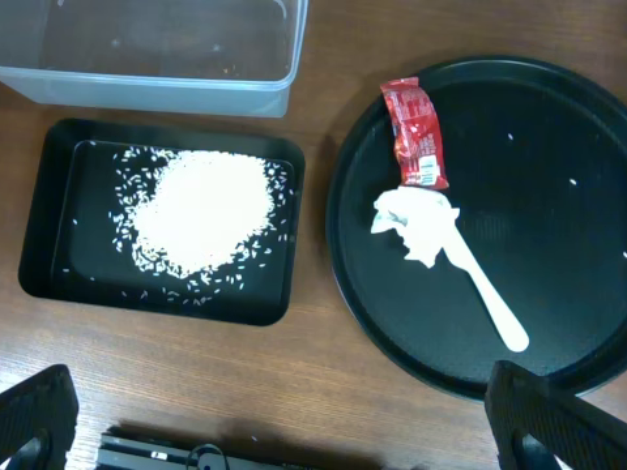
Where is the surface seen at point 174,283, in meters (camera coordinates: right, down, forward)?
(-0.147, 0.052, 0.438)

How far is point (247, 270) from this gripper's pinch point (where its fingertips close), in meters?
0.354

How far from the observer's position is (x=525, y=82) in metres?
0.483

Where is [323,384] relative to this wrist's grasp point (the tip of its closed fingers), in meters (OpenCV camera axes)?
(0.017, 0.118, 0.336)

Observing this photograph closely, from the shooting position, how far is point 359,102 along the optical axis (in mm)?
478

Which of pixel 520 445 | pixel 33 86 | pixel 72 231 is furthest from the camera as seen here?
pixel 72 231

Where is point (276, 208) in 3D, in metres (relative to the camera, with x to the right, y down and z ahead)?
(-0.041, -0.029, 0.454)

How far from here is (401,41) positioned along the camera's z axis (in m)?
0.491

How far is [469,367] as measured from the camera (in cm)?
44.0

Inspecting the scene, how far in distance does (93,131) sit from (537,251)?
1.613 ft

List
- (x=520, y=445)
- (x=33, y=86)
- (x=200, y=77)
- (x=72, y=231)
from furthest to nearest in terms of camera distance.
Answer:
(x=200, y=77)
(x=72, y=231)
(x=33, y=86)
(x=520, y=445)

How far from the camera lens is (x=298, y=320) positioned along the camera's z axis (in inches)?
17.30

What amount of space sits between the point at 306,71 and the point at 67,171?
288 mm

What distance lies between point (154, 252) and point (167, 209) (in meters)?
0.048

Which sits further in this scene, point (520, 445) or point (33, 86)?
point (33, 86)

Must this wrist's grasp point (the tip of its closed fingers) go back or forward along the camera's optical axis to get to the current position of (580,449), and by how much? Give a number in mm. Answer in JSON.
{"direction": "back", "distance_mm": 26}

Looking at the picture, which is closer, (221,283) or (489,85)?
(221,283)

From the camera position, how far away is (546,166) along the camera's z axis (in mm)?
472

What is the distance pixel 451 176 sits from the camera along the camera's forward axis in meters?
0.467

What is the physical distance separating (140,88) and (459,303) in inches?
14.96

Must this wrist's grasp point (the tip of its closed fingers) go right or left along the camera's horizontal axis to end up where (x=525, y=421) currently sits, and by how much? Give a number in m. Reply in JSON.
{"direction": "right", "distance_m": 0.048}

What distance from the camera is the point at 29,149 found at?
0.454 metres

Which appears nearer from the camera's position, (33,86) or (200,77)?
(33,86)

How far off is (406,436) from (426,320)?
117 millimetres

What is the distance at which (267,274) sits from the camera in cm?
44.4

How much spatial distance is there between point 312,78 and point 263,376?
32.9 centimetres

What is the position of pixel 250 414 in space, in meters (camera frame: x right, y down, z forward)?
(-0.064, 0.181, 0.424)
